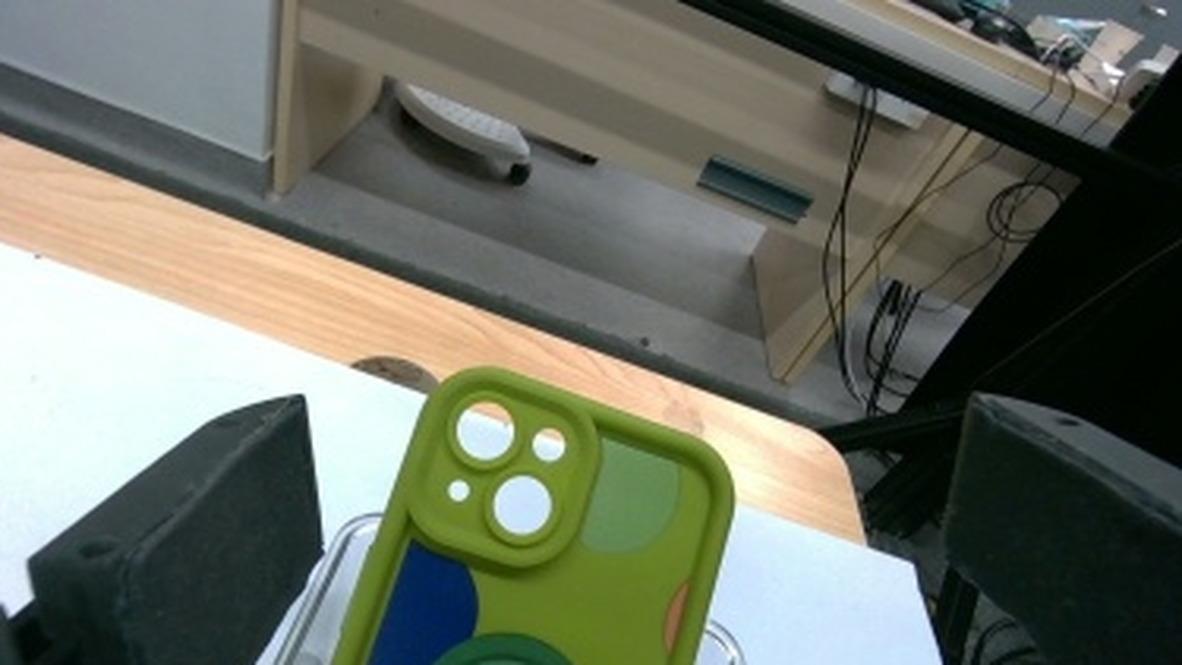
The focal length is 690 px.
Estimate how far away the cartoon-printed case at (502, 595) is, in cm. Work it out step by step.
Real span ≈ 7.5 cm
Edge pixels: (370, 551), (693, 659)
Span in the image = sqrt((693 - 370)^2 + (659 - 551)^2) = 341 px
Distance = focal length * real span / span in the image = 690 * 7.5 / 341 = 15.2 cm
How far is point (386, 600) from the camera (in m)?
0.146
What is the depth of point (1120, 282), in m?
0.904
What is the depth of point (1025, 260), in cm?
101.4
